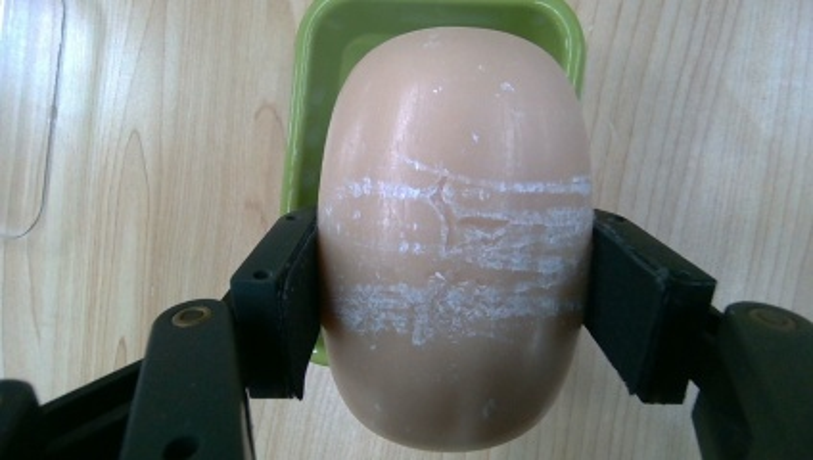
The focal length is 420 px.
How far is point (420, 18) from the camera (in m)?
0.134
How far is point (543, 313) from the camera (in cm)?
8.0
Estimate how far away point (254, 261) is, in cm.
7.5
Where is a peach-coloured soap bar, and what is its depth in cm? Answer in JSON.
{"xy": [453, 238], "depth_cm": 7.5}
